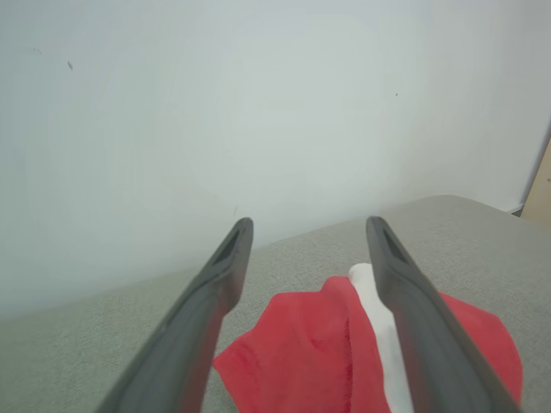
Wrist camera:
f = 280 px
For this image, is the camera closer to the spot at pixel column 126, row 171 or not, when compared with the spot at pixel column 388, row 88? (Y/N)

Y

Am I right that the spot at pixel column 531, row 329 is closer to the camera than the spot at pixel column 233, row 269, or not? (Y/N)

N

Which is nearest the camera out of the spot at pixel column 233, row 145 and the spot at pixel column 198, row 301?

Closer: the spot at pixel column 198, row 301

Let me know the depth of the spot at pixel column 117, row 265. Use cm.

I'd say 48.0 centimeters.

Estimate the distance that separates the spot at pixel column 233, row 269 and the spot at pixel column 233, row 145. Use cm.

~42.9 centimeters

